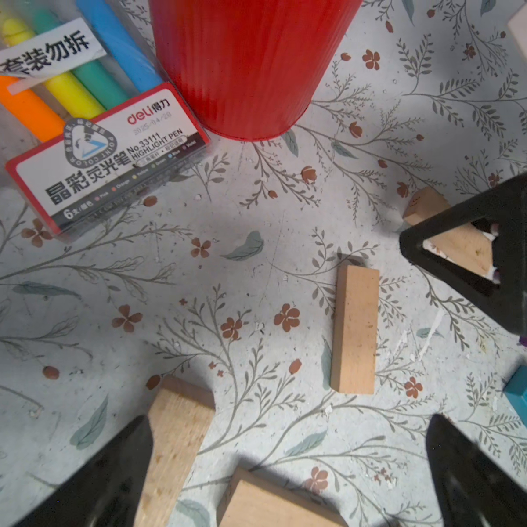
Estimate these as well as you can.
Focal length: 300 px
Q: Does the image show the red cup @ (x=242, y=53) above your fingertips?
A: Yes
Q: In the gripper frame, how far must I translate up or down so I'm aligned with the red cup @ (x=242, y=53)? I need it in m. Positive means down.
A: -0.107
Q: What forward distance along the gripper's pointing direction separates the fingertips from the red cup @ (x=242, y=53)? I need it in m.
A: 0.094
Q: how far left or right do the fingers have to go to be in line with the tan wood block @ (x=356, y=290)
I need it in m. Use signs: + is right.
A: 0.046
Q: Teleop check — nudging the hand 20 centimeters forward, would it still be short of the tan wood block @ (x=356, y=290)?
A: No
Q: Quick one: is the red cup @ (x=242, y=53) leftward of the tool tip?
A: Yes
